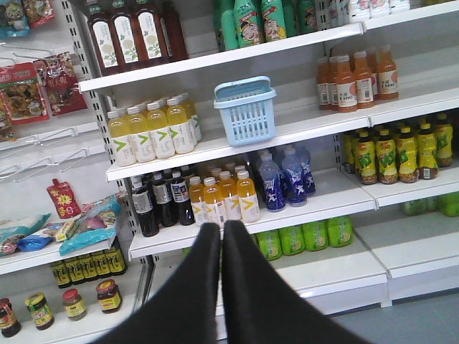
Q: Compare the depth of the jars and the brown bottles; which is closer to the camera?
A: The brown bottles is nearer the lens.
Q: I'd like the distance from the camera to the snack packets. A rough figure will do.
A: It's roughly 1.3 metres from the lens.
Q: What would the jars measure tip to tip? A rough figure will do.
A: Probably 0.1 metres.
